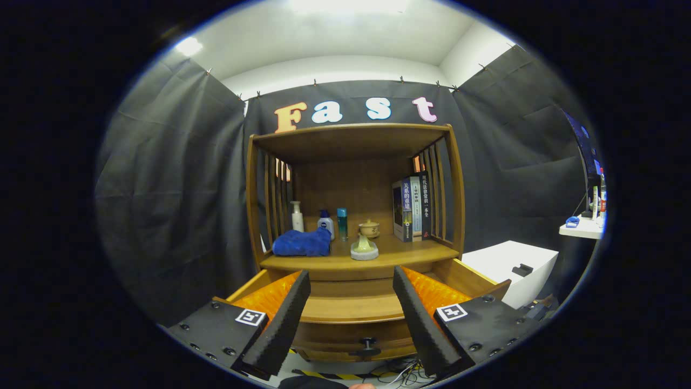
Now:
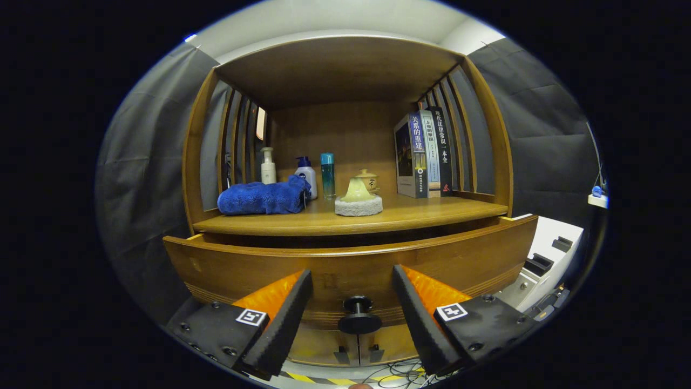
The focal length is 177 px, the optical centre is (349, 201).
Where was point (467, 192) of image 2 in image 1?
[439, 238]
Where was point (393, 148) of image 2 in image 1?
[391, 200]
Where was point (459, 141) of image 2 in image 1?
[436, 199]
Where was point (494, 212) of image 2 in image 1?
[451, 255]
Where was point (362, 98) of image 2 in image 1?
[368, 158]
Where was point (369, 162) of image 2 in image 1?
[373, 213]
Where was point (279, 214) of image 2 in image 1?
[316, 256]
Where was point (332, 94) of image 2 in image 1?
[344, 157]
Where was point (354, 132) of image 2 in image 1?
[362, 187]
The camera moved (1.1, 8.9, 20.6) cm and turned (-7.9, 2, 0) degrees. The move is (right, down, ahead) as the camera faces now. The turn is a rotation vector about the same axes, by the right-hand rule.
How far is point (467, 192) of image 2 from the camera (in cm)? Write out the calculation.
Same point in image 1: (439, 238)
Lens distortion: too large to triangulate
Depth ≈ 33.9 cm
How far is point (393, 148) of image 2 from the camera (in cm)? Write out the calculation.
Same point in image 1: (391, 200)
Lens distortion: too large to triangulate
Depth ≈ 55.7 cm
